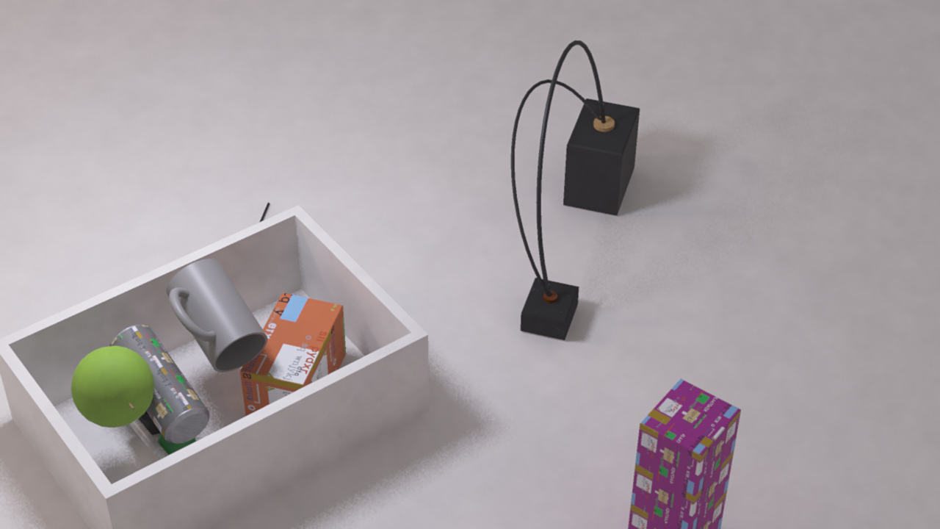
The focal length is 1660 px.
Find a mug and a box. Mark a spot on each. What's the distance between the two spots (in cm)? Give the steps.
Mug: pixel (216, 315), depth ≈ 174.2 cm
Box: pixel (294, 350), depth ≈ 180.3 cm
Gap across the image ≈ 8.6 cm
Depth gap = 180.3 - 174.2 = 6.1 cm
Total distance = √(gap across the image² + depth gap²) = √(8.6² + 6.1²) = 10.5 cm
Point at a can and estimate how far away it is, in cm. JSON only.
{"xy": [170, 387], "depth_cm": 173.6}
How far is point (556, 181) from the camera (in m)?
2.144
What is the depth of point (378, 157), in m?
2.176
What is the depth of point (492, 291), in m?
1.992
